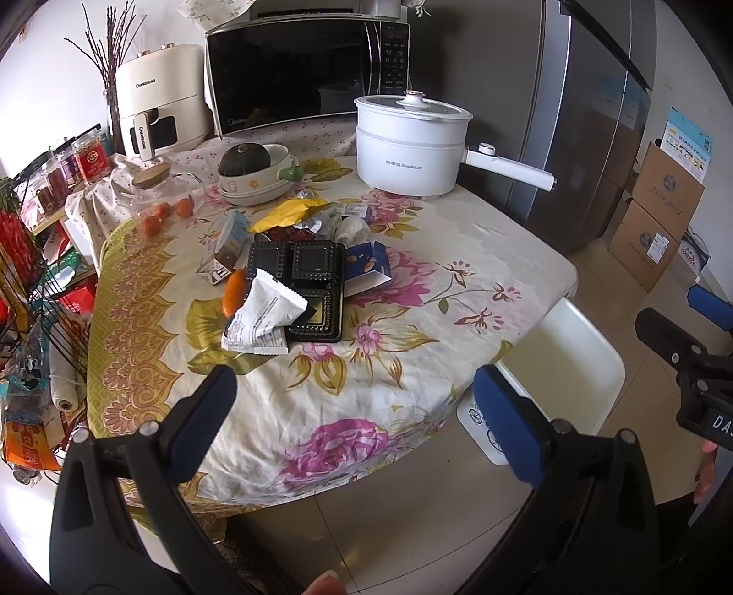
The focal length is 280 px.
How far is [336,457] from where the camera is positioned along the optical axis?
244mm

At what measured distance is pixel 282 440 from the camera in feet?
0.754

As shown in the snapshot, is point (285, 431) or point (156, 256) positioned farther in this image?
point (156, 256)

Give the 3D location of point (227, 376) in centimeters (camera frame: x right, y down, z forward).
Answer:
(-5.0, 3.4, 9.8)

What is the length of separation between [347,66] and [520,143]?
42.3cm

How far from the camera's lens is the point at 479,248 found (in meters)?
0.421

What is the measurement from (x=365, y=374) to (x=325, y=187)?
40.7 cm

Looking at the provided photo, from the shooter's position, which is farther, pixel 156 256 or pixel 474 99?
pixel 474 99

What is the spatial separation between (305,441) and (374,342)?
0.426 ft

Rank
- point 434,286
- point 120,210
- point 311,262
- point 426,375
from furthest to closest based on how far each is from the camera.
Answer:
point 120,210 > point 434,286 > point 311,262 > point 426,375

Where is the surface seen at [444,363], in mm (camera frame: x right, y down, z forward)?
(96, 80, 281)

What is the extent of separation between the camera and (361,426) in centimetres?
25.3

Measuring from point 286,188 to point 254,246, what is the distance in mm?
252

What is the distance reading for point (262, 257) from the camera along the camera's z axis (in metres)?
0.299

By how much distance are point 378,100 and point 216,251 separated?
0.425 m

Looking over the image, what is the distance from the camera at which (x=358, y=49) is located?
44.8cm

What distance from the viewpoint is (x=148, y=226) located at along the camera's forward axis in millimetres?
438

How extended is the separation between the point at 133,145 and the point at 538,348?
3.372 ft

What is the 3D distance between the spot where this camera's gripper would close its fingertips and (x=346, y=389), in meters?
0.151

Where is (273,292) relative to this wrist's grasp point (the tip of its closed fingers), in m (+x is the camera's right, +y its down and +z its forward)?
(-0.080, -0.031, 0.143)

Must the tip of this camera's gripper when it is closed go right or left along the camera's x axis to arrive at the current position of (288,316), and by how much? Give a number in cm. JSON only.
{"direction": "left", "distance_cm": 6.1}

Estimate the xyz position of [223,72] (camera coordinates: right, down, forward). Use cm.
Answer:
(-25.9, -42.8, 39.1)

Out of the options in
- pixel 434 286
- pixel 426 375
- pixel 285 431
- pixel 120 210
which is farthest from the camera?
pixel 120 210

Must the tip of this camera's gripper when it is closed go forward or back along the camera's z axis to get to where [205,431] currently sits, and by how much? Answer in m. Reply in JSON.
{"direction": "back", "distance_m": 0.054}

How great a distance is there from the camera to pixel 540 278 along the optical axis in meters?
0.373

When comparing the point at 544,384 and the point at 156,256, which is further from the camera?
the point at 544,384

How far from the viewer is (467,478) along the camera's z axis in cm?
43.3
